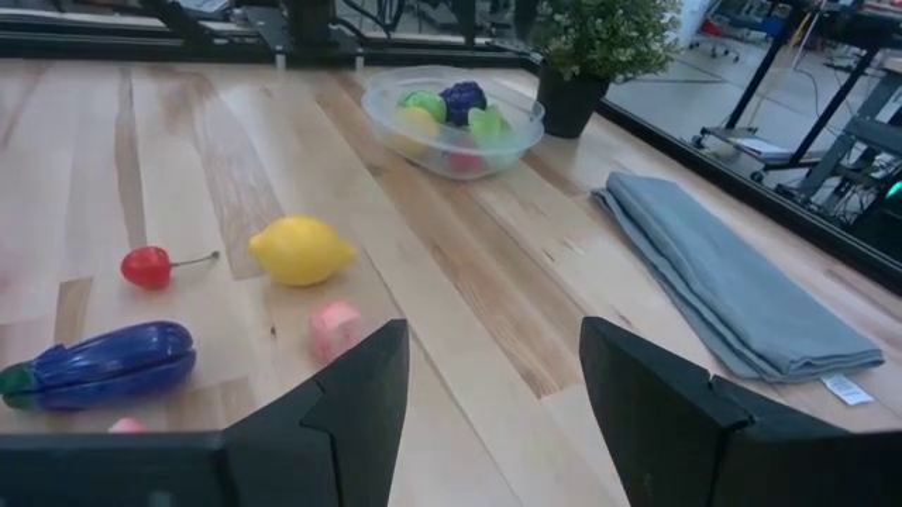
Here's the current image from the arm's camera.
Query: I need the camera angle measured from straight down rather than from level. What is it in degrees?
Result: 53°
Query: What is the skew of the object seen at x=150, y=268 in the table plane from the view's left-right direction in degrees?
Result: 12°
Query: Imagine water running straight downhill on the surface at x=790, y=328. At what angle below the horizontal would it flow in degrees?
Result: 2°
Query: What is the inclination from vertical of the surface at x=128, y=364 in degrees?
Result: 45°
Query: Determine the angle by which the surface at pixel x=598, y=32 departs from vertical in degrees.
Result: 13°
